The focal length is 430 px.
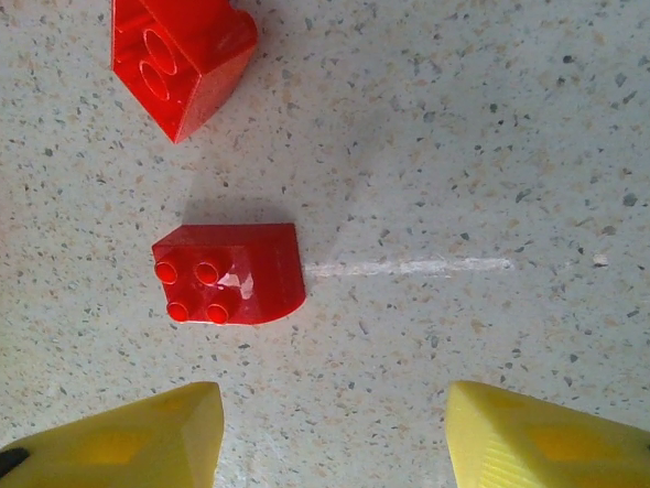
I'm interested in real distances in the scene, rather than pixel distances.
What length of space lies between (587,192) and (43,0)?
7.28 inches

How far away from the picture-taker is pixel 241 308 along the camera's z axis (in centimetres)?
15.1

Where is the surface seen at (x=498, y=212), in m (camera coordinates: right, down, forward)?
(0.054, -0.010, 0.134)

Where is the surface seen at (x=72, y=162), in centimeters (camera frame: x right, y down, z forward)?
(-10.0, -3.2, 16.9)

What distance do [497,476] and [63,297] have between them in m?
0.203

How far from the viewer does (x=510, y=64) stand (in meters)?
0.116

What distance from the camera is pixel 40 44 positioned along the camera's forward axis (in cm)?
15.1

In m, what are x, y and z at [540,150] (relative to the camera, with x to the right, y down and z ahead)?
(0.062, -0.027, 0.123)

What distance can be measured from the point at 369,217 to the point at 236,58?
0.065 metres

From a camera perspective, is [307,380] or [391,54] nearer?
[391,54]

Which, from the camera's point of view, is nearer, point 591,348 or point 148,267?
point 591,348

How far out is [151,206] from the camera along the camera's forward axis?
6.59 inches

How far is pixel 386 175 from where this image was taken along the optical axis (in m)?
0.138

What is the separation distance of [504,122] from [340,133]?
4.8 centimetres

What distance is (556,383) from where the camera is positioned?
0.153 metres

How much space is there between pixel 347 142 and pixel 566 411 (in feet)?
0.310

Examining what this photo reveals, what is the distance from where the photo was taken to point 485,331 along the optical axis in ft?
0.499

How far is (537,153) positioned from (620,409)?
9.9 centimetres

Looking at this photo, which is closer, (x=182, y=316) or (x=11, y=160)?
(x=182, y=316)

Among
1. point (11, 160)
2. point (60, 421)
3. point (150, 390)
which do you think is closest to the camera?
point (11, 160)

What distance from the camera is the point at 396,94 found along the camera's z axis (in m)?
0.127

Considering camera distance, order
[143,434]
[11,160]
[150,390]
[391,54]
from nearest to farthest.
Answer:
[143,434], [391,54], [11,160], [150,390]

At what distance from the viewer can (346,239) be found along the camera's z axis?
151mm
